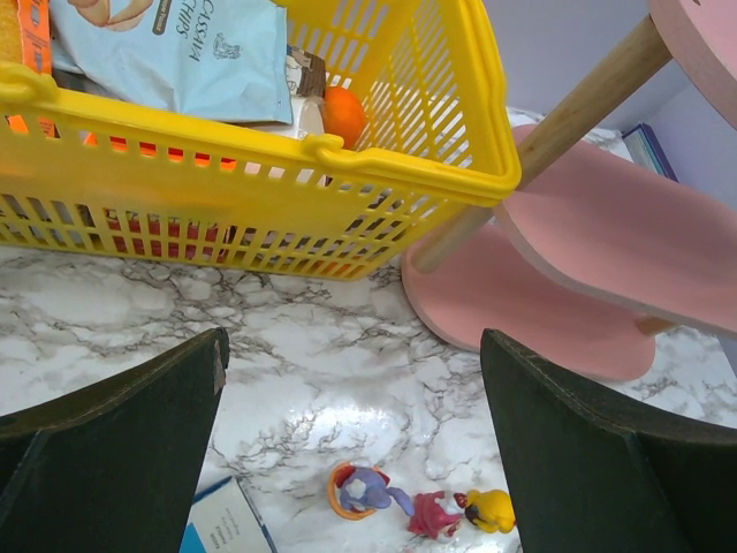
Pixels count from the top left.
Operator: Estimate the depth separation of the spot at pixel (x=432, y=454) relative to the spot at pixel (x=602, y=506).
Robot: Around 39.7 centimeters.
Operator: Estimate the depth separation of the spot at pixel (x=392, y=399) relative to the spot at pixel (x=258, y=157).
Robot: Around 21.6 centimeters.
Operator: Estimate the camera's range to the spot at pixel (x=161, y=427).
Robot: Around 10.3 centimeters.
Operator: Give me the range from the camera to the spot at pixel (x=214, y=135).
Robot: Around 24.5 centimeters.
